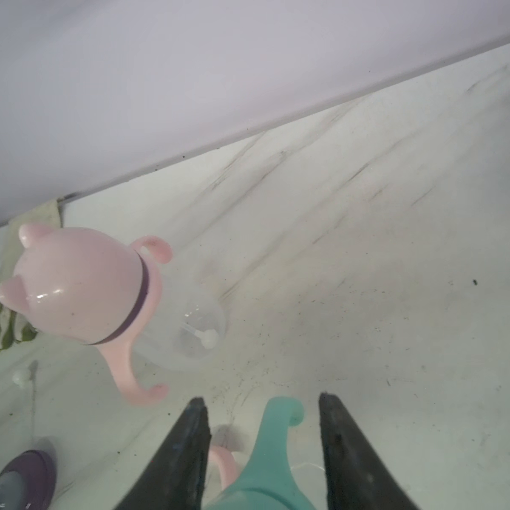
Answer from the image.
Q1. Give me the side offset to the pink bottle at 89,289, measured from the fingertips. Give it in m.
A1. left by 0.101 metres

Q2. Along the gripper's forward direction, how far do the fingertips have left to the pink bottle? Give it in m.
A2. roughly 0.075 metres

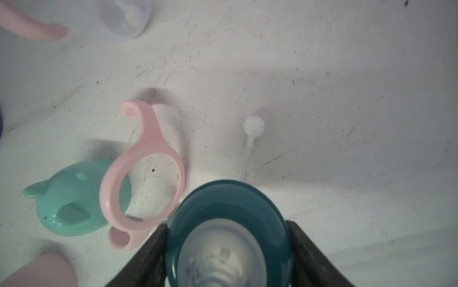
Q3. Give me the side offset to the pink bottle at 48,271, measured from the fingertips. Give it in m.
A3. left by 0.195 metres

Q4. Along the gripper's forward direction, how far do the fingertips have left to the pink bottle at 48,271? Give it in m.
A4. roughly 0.033 metres

